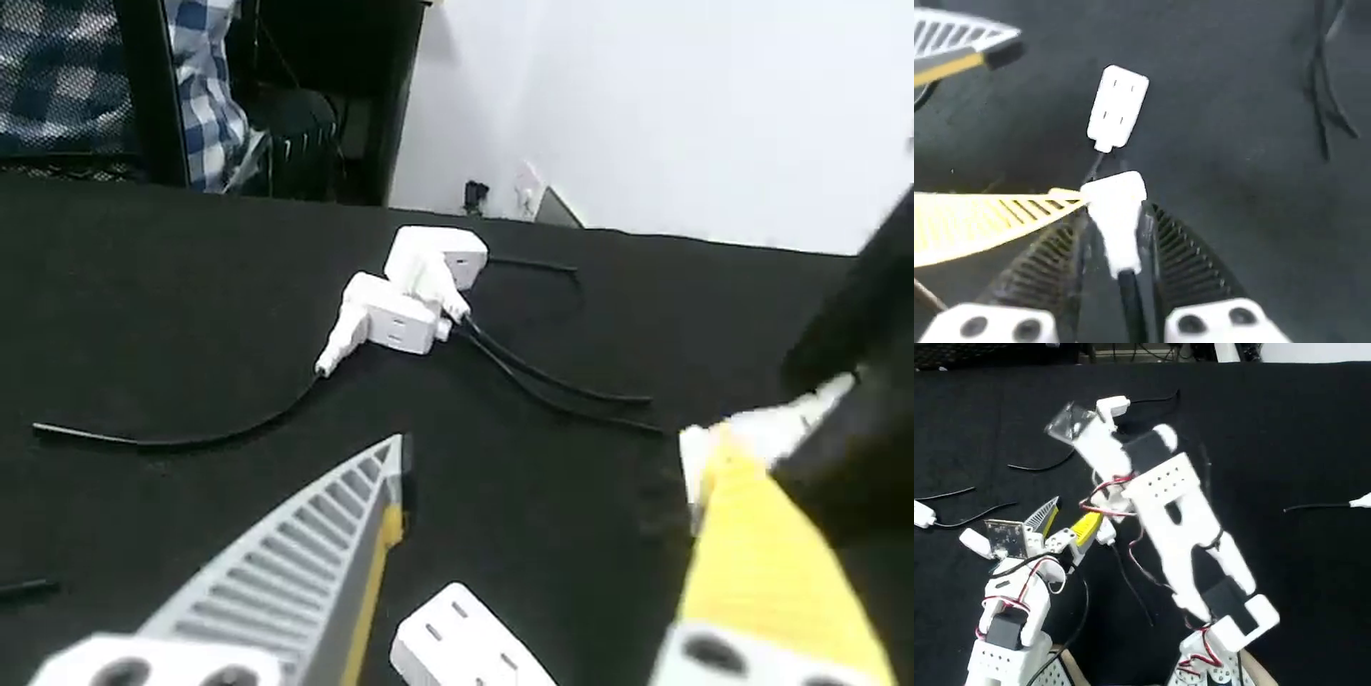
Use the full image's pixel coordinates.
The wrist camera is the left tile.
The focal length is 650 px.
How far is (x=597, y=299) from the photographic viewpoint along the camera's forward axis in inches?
13.70

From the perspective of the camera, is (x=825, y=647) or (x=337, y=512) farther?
(x=337, y=512)

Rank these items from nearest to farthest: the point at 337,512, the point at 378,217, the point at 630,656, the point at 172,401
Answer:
the point at 337,512 < the point at 630,656 < the point at 172,401 < the point at 378,217

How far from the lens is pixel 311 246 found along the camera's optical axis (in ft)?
1.097

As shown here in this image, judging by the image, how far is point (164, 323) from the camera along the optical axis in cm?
27.3

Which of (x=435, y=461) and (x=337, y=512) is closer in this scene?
(x=337, y=512)

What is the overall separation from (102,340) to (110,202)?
0.100m

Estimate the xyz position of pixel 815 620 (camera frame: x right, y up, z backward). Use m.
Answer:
(0.046, -0.035, -0.081)

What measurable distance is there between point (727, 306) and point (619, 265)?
6.5cm

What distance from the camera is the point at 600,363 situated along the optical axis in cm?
31.3

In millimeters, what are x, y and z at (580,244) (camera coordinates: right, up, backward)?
(82, 57, -391)

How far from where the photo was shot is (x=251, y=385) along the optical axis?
258 mm

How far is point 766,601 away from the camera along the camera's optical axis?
0.085 m

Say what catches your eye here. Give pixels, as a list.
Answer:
- socket [457, 650]

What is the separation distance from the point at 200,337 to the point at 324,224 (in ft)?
0.361

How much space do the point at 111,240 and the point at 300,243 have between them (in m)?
0.086

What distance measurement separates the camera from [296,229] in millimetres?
343

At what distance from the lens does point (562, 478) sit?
0.265 m
